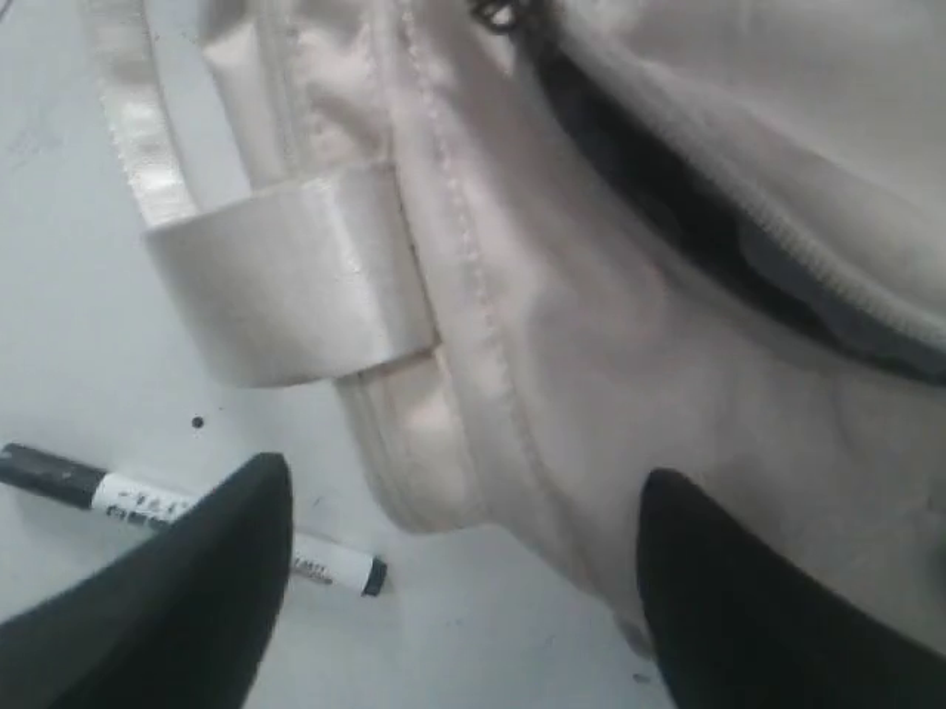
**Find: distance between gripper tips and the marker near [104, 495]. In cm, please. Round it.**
~18 centimeters

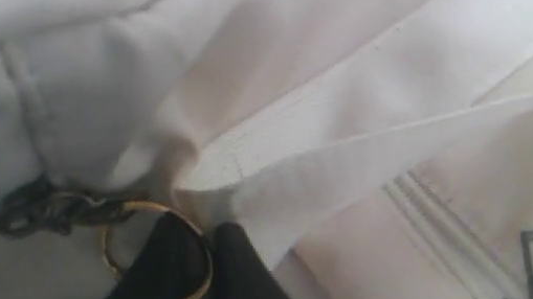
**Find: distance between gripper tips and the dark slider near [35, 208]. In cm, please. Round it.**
~4 centimeters

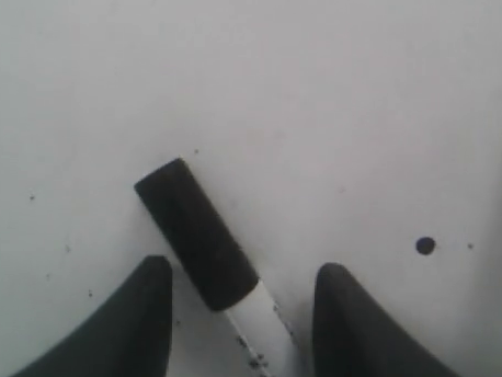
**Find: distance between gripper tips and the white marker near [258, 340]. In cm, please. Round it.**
~1 centimeter

